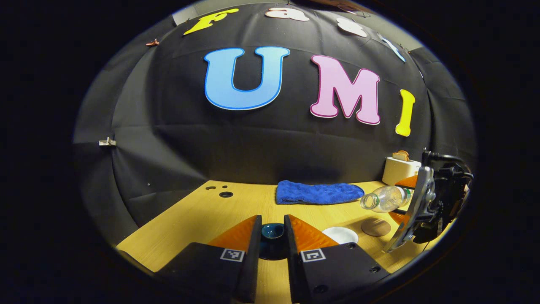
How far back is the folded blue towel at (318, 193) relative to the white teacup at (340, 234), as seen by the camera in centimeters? 26.5 cm
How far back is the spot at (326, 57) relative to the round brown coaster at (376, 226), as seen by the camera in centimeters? 13.7 cm
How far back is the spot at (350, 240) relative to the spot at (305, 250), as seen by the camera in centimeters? 14.4 cm
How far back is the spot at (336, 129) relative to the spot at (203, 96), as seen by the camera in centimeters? 7.9 cm
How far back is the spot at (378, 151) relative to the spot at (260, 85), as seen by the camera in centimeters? 12.2 cm
